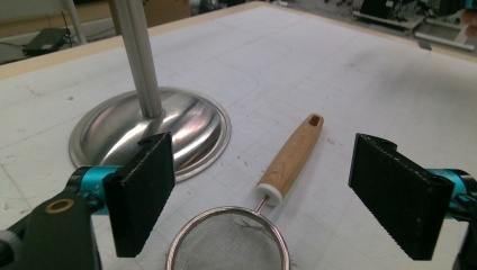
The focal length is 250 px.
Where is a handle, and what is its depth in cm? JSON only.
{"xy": [284, 170], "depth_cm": 18.6}
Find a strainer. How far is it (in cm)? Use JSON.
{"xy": [228, 239], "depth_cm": 16.4}
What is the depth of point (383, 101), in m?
0.310
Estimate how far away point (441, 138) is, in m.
0.261
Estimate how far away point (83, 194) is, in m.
0.073
